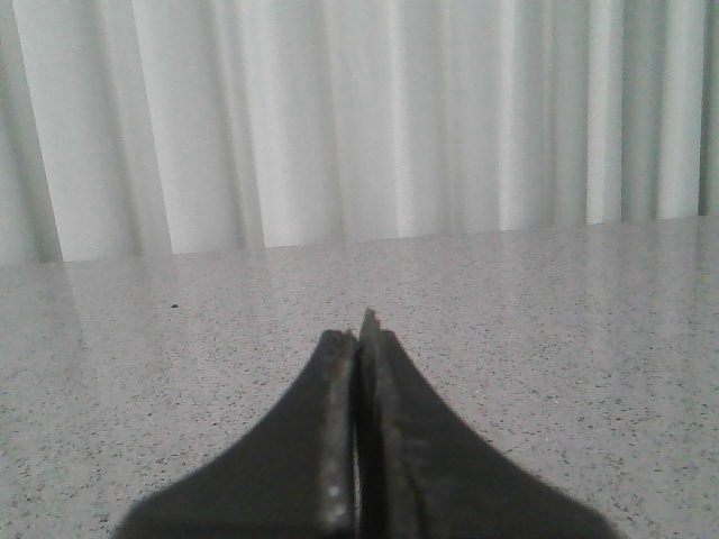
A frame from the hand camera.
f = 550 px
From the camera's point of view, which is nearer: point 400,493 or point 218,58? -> Checking point 400,493 against point 218,58, the one with less depth is point 400,493.
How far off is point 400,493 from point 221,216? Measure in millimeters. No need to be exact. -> The distance of point 221,216 from point 400,493 is about 685 mm.
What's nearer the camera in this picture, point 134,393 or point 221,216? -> Out of point 134,393 and point 221,216, closest to the camera is point 134,393.
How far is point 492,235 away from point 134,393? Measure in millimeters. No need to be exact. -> Between point 492,235 and point 134,393, the distance is 469 mm.
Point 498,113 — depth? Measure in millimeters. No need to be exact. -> Point 498,113 sits 680 mm from the camera.
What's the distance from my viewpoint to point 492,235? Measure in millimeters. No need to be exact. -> Point 492,235 appears at a camera distance of 698 mm.
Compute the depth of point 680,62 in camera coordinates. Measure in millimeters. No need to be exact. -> Relative to the camera, point 680,62 sits at a depth of 650 mm.
